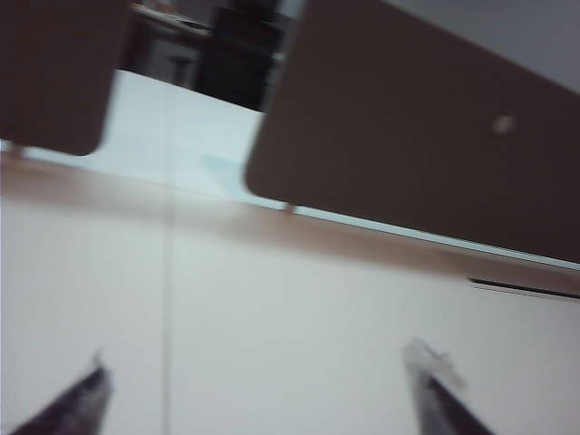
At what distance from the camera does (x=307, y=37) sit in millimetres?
556

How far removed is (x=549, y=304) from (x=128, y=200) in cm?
74.1

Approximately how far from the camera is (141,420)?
0.295m

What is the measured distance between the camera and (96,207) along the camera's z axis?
513 millimetres

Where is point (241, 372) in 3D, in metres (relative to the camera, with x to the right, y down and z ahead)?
(-0.050, 0.136, 0.365)

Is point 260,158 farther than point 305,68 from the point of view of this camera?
Yes

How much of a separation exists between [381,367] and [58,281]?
33.0cm

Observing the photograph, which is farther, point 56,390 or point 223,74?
point 223,74

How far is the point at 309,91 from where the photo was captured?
0.595 meters

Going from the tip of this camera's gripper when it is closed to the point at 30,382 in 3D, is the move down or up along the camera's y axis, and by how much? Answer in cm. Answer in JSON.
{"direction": "down", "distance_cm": 7.8}

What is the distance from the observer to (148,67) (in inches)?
120.76

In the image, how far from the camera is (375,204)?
2.403 feet

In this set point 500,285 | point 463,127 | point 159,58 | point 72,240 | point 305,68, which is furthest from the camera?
point 159,58

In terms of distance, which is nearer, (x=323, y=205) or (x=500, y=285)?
(x=323, y=205)

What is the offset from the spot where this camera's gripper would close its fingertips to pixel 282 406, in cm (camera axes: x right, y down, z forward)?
(-0.4, 12.0, 25.3)

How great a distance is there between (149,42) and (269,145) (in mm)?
3209

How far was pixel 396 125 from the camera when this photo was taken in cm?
66.1

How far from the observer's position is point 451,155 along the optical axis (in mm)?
722

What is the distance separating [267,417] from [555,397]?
0.381m

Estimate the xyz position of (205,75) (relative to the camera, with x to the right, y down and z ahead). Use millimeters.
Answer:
(-598, -925, 2668)

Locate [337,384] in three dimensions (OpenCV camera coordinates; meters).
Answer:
(0.038, 0.158, 0.392)

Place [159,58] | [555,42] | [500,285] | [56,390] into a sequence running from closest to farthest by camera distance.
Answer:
[56,390] → [500,285] → [555,42] → [159,58]

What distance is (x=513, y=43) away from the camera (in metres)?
2.508

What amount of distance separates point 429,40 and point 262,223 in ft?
1.198

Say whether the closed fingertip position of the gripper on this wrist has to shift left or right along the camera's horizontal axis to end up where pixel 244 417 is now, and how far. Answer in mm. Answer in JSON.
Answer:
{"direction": "left", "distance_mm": 33}

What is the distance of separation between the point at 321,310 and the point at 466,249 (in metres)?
0.494

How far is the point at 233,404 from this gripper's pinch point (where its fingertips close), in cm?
26.6
